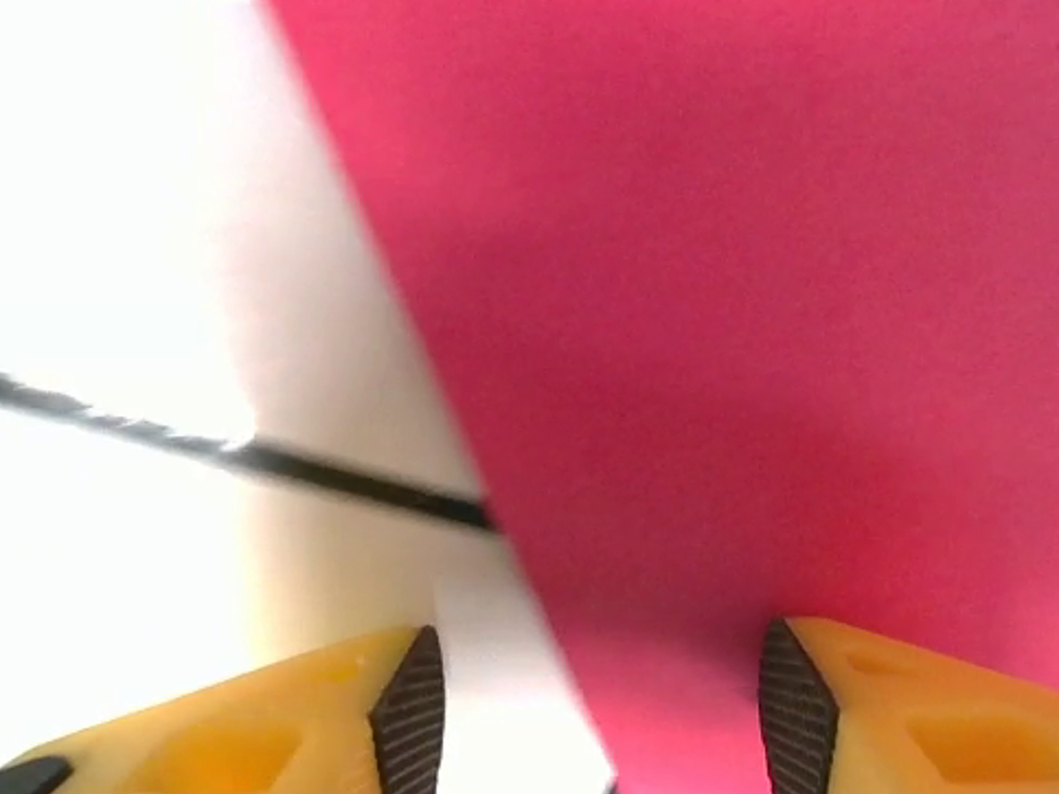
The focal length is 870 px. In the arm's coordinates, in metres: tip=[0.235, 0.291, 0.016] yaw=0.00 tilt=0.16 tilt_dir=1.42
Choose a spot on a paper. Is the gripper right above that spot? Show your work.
Paper: pixel (814, 163)
Where the gripper would land: (599, 637)
Offset right in the image: about 0.021 m
Offset up in the image: about 0.053 m
Image right, in the arm's axes = (cos(yaw), sin(yaw)) = (cos(0.00), sin(0.00)) = (1.000, 0.000)
Image up, in the arm's axes = (-sin(yaw), cos(yaw)) = (0.000, 1.000)
Move = offset right * image right + offset up * image up = 0.021 * (1.000, 0.000) + 0.053 * (0.000, 1.000) = (0.021, 0.053) m
New position = tip + move = (0.235, 0.291) + (0.021, 0.053) = (0.256, 0.344) m
Distance to move = sqrt(0.021^2 + 0.053^2) = 0.057 m
Lined up (within 0.02 m)? 0.057 >= 0.02, so no
